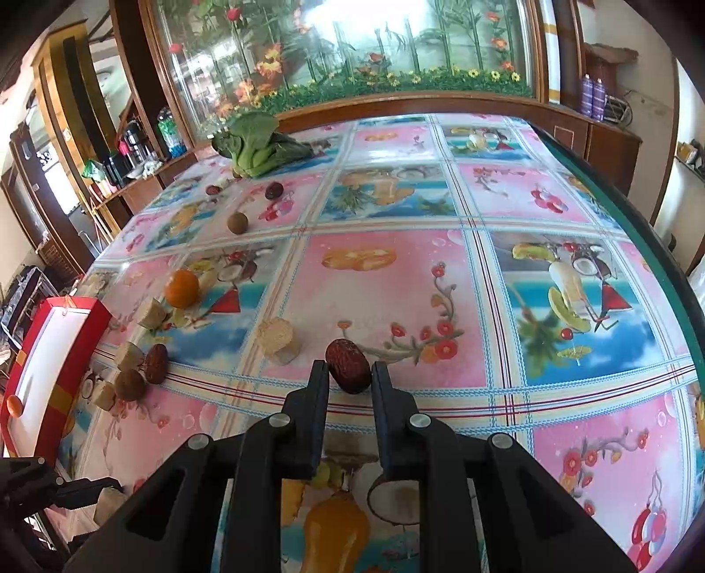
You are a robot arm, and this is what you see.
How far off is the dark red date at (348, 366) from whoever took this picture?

11.8 cm

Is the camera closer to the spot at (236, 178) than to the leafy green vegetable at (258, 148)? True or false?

false

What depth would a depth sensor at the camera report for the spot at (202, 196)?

38.2 cm

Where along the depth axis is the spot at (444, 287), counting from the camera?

16.0 cm

